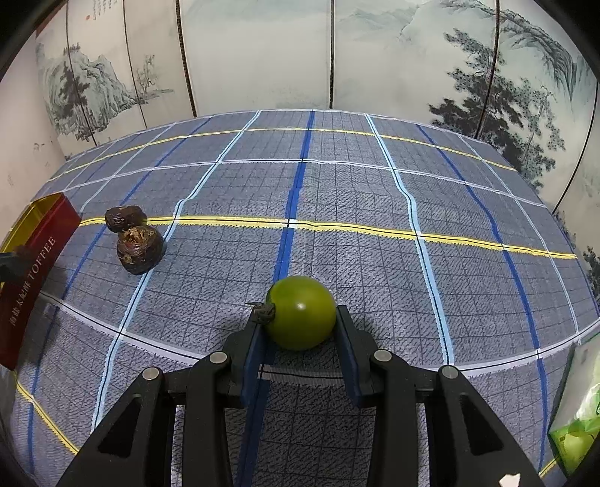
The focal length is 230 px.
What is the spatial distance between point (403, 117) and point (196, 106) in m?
0.716

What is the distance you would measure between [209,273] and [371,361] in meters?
0.118

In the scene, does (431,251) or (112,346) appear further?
(431,251)

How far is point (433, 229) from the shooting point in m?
0.171

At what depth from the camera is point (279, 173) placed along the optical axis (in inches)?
8.88

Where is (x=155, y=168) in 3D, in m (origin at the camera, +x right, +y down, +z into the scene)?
(-0.199, -0.121, 0.262)

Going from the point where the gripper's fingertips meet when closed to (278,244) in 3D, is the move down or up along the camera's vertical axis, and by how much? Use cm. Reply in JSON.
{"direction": "up", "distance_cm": 4.3}

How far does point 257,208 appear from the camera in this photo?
0.190m

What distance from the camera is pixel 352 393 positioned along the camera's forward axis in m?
0.068

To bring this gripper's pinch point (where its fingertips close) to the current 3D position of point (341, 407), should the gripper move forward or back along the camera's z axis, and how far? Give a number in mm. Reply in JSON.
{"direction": "back", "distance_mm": 36}

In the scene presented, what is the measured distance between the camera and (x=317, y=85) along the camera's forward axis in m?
0.589

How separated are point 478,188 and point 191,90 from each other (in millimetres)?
879

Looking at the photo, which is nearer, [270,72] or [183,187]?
[183,187]

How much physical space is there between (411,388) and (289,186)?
190mm

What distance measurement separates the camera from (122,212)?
0.161 metres

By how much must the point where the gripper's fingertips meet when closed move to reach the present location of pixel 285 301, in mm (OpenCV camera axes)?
(-7, -15, -28)

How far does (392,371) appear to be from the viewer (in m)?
0.066

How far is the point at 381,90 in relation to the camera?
538 mm

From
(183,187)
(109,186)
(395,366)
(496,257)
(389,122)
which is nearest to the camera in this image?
(395,366)

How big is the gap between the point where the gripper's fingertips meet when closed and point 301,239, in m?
0.059

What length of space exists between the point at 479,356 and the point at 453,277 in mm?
62

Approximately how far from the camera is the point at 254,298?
13.6 centimetres

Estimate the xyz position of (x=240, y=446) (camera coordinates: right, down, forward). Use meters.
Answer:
(-0.028, 0.094, 0.081)

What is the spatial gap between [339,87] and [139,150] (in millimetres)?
599

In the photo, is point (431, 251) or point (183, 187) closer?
point (431, 251)

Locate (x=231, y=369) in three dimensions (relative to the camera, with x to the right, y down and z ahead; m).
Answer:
(-0.024, 0.041, 0.073)

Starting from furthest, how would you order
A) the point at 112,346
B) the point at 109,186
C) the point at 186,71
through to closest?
the point at 186,71 → the point at 109,186 → the point at 112,346
